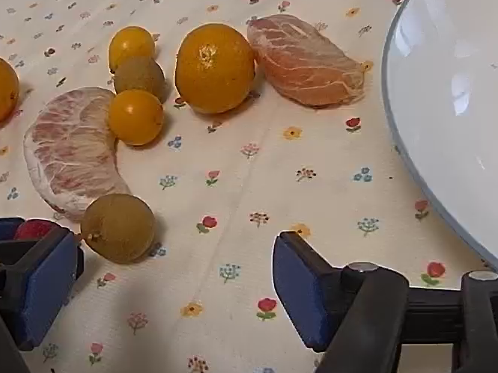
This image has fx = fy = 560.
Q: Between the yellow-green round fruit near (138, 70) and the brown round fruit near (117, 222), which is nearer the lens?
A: the brown round fruit
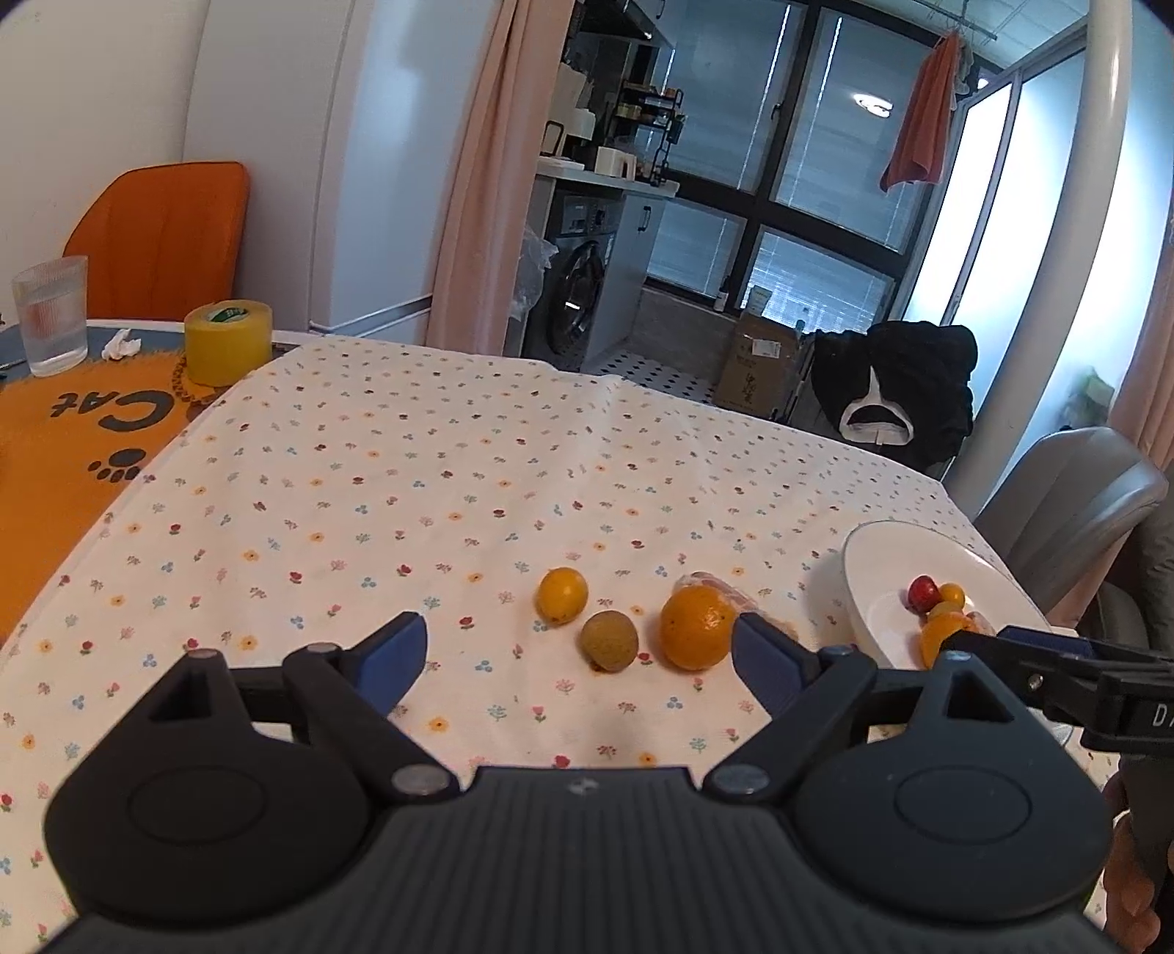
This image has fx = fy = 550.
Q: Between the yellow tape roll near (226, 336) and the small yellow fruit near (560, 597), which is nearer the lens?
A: the small yellow fruit
